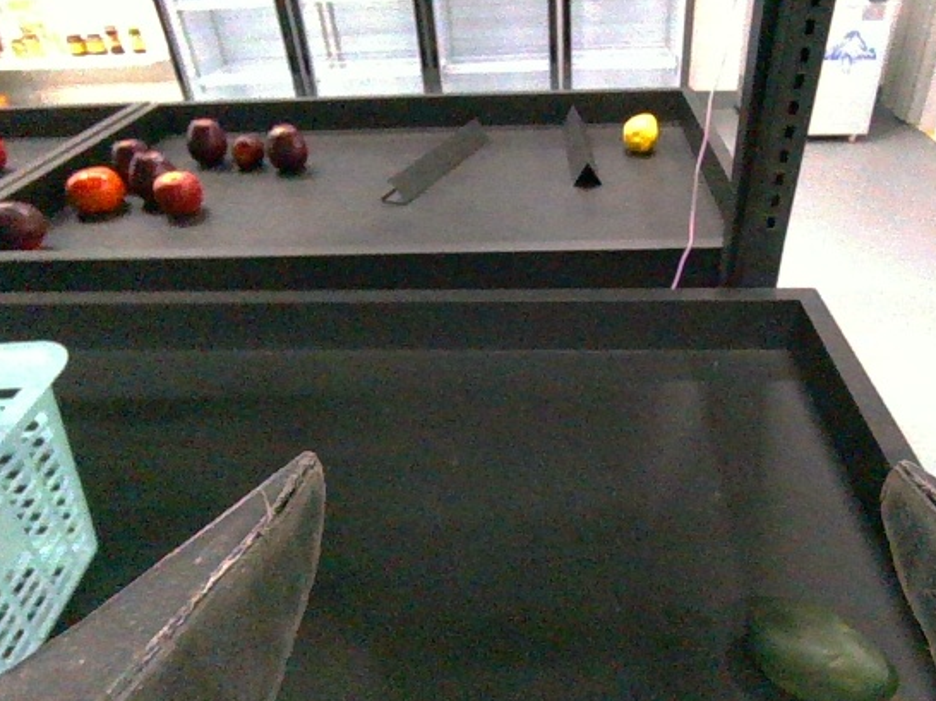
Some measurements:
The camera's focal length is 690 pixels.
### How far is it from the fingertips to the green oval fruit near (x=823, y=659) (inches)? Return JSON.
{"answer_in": 16.9}

